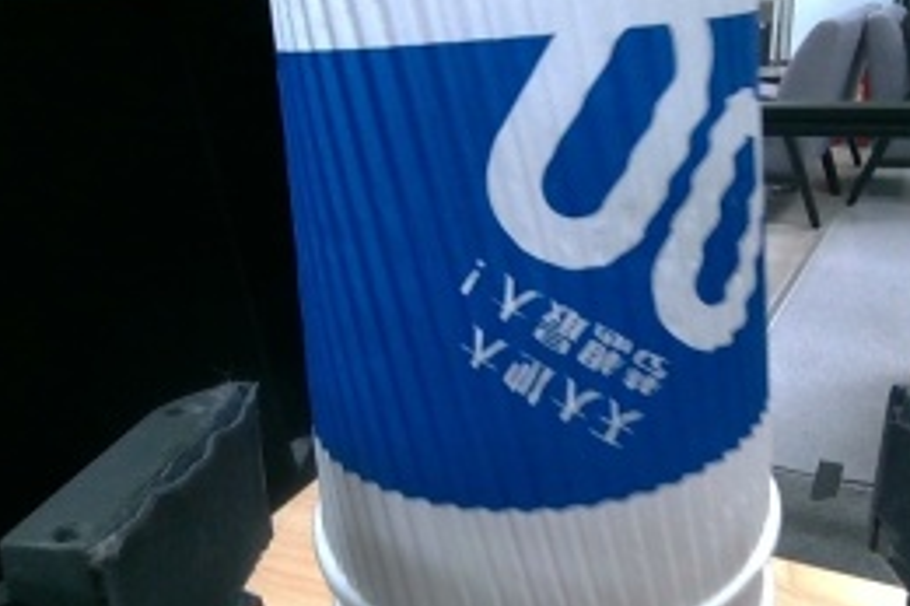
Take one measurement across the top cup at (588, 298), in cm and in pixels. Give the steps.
Real size ≈ 5.7 cm
Opposite edges: (303, 305), (762, 294)
Size in the image = √((762 - 303)² + (305 - 294)²) = 459 px
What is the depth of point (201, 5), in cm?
111.1
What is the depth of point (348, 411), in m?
0.082
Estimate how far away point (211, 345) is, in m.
1.263
